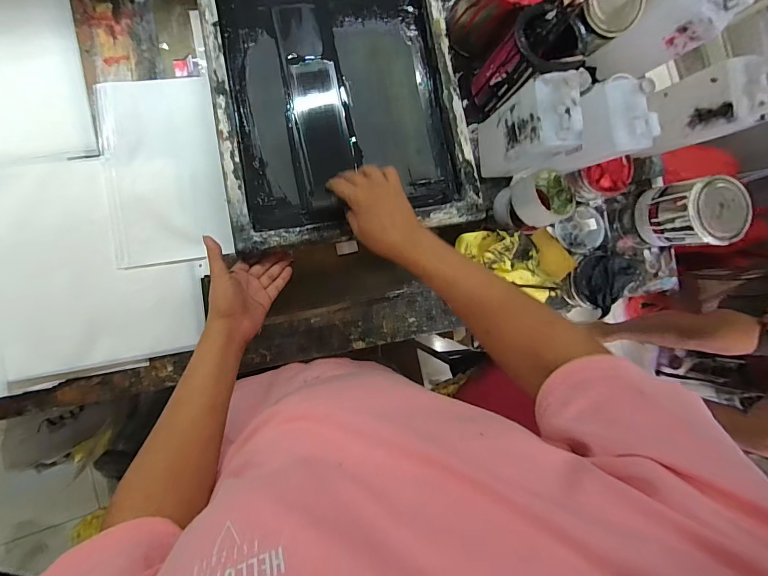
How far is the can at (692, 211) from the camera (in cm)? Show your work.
Endpoints: (633, 213), (753, 210)
Real size ≈ 20.2 cm
Size in the image = √((753 − 633)² + (213 − 210)²) = 120 px
Focal length ≈ 380 px
Distance = focal length × real size ÷ size in the image = 380 × 20.2 ÷ 120 = 64.0 cm
